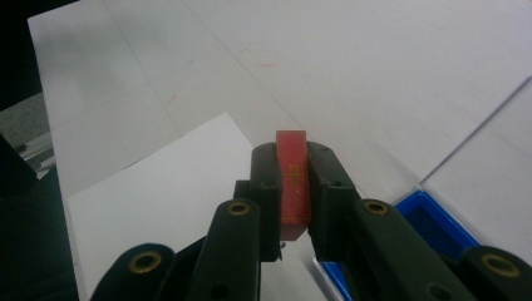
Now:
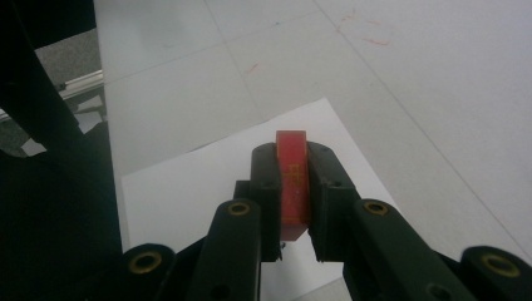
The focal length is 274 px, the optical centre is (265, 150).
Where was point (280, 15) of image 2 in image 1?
[193, 55]
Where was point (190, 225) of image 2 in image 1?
[125, 223]
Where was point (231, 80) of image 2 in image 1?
[155, 111]
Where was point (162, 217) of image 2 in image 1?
[103, 222]
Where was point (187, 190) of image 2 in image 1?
[122, 198]
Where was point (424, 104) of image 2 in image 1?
[300, 105]
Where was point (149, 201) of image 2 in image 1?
[92, 212]
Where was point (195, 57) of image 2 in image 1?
[126, 97]
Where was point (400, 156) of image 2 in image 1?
hidden
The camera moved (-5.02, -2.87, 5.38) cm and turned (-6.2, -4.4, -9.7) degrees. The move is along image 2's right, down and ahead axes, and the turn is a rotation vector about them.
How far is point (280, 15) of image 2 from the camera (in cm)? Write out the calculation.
Match in image 1: (193, 55)
Lens distortion: small
With the camera's turn undone = (193, 55) rotated by (6.2, 4.4, 9.7) degrees = (232, 13)
Shift in x = 232 - 280 = -48 px
Pixels from centre = 232 - 265 = -33 px
Depth = (focal length × move right - pixels from centre × move ahead) / shift = (274 × (-5.02) - (-33) × 5.38) / (-48) = (-1375.48 - (-177.54)) / (-48) = -1197.94 / (-48) = 25.0 cm
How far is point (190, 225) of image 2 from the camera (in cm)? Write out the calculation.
Match in image 1: (125, 223)
Lens distortion: small
With the camera's turn undone = (125, 223) rotated by (6.2, 4.4, 9.7) degrees = (146, 169)
Shift in y = 169 - 225 = -56 px
Pixels from centre = 169 - 150 = 19 px
Depth = (focal length × move down - pixels from centre × move ahead) / shift = (274 × (-2.87) - 19 × 5.38) / (-56) = (-786.38 - 102.22) / (-56) = -888.6 / (-56) = 15.9 cm
